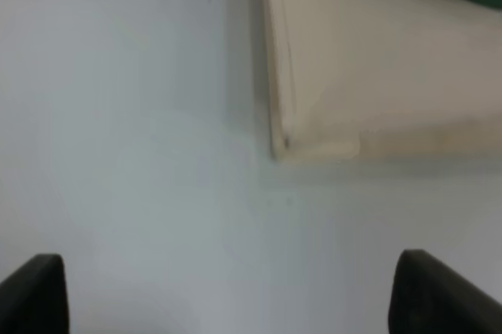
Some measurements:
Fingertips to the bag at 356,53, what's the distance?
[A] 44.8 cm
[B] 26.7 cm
B
